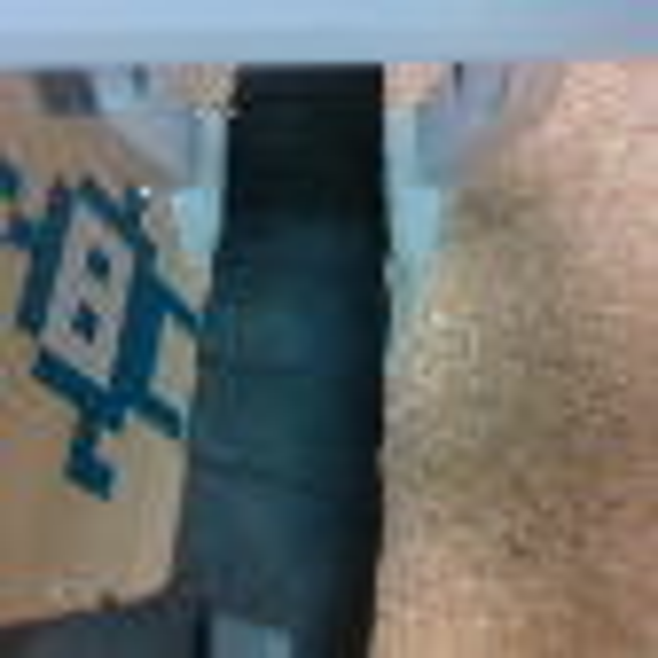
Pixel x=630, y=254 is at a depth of 27.8 centimeters.
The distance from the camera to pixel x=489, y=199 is 30.4 centimeters.
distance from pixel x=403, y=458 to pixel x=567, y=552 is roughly 5.8 centimeters
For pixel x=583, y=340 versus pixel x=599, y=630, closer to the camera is pixel x=599, y=630.
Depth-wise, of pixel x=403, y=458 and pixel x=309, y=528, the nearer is pixel x=309, y=528.
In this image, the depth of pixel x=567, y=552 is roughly 23.9 centimeters.
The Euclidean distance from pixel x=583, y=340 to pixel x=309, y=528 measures 17.1 centimeters.
